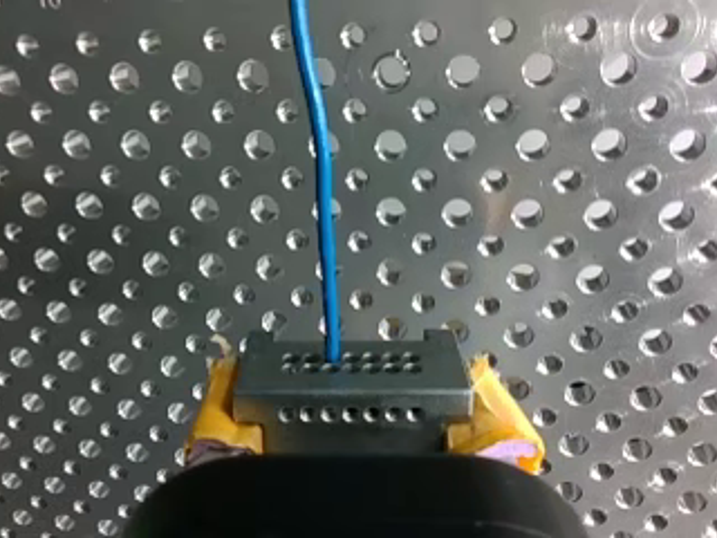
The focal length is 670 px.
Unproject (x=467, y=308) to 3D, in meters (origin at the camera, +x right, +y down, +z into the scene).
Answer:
(0.034, 0.012, 0.214)

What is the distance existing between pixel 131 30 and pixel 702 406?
0.209 m

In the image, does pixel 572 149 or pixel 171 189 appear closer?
pixel 572 149

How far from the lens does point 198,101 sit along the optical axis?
20.2cm

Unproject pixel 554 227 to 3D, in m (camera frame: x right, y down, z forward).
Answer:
(0.057, -0.012, 0.200)

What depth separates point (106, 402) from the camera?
0.254 metres

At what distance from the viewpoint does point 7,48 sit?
20.5 centimetres

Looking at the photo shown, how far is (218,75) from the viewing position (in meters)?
0.198

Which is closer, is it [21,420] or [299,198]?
[299,198]

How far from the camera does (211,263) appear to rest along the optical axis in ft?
0.740

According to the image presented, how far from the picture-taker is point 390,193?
20.4 centimetres

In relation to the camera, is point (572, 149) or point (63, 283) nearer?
point (572, 149)

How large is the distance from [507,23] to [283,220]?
0.086 meters

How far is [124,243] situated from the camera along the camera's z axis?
226mm

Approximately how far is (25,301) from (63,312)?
0.046 ft

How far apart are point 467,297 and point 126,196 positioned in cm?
11.4

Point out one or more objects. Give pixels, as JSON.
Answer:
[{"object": "blue cable", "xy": [321, 202]}]

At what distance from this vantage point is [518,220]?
0.667ft
